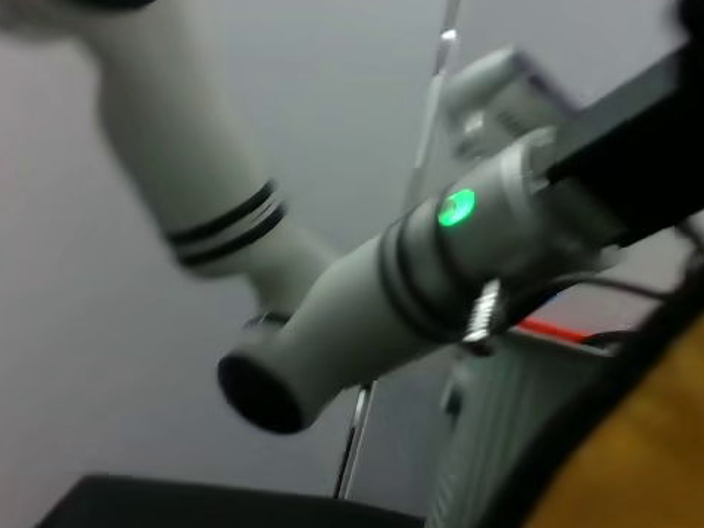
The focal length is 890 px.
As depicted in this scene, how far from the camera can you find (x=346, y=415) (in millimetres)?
706

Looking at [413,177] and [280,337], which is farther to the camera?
[413,177]

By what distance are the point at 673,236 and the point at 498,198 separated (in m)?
0.44

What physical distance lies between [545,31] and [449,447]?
346 millimetres

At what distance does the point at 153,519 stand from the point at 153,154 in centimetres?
29.4

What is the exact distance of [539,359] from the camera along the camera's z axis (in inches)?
18.73

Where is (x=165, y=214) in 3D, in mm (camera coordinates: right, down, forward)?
(-83, -22, 406)

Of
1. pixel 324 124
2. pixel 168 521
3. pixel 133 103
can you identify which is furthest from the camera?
pixel 324 124

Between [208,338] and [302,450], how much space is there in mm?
114

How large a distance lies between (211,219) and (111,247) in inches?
12.34

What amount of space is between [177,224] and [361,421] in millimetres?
342

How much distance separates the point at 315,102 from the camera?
69.4 centimetres

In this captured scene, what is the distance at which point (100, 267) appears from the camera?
69.6 centimetres

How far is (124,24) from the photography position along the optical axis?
1.201ft

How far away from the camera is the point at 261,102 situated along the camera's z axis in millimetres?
696

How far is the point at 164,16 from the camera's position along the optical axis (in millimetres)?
374

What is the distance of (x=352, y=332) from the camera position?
0.41m

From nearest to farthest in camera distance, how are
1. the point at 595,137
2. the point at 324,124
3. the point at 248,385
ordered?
the point at 595,137, the point at 248,385, the point at 324,124

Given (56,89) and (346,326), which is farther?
(56,89)

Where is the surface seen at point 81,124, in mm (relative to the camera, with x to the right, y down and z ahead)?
(-206, -106, 699)

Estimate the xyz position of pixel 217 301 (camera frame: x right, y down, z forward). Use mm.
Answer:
(-104, 29, 696)

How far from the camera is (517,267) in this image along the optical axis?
13.41 inches

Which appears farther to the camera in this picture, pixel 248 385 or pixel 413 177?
pixel 413 177
